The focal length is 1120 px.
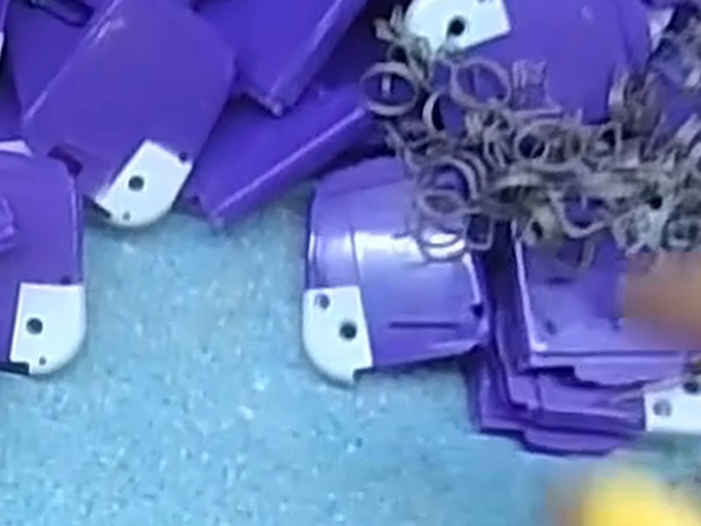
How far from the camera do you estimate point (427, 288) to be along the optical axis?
1.097 feet

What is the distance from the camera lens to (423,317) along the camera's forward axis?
33.4 cm

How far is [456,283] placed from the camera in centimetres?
33.3

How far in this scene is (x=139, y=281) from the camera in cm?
34.4

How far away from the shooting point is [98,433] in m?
0.324

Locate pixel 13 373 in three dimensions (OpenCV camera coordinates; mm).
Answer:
(-100, 33, 322)

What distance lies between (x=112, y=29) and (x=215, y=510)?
14.2cm

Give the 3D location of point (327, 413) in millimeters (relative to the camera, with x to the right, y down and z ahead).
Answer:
(-8, 45, 340)

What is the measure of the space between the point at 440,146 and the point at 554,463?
9.7cm

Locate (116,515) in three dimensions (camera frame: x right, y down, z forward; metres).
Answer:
(-0.067, 0.073, 0.315)

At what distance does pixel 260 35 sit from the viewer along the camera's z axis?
34.0cm

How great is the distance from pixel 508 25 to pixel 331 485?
0.462 feet

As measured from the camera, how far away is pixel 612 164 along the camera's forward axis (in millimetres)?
323

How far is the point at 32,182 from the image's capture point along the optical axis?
31.3 cm

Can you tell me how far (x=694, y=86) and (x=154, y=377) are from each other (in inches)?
6.61

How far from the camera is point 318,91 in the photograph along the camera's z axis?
1.118ft
